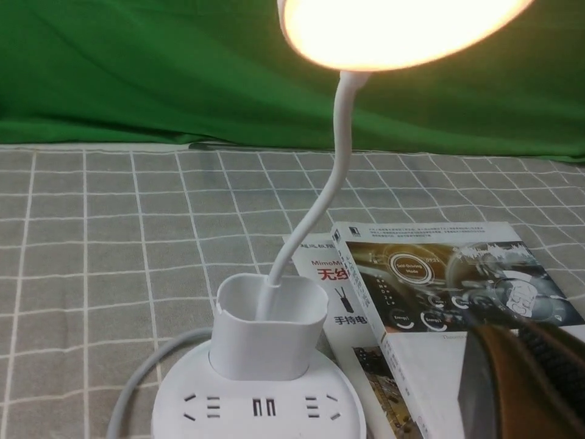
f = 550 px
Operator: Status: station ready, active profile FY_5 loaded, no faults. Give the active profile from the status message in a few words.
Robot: FY_5
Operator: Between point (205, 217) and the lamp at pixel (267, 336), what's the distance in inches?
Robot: 9.0 inches
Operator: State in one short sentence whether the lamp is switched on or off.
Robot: The lamp is switched on.
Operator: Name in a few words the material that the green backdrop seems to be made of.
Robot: Fabric
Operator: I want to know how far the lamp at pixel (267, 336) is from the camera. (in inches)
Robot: 13.2 inches
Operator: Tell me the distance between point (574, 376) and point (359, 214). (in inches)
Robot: 19.7 inches
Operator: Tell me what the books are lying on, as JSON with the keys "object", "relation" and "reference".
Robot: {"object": "books", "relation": "on", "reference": "grey checked tablecloth"}
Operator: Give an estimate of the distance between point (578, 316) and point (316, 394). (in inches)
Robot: 10.2 inches
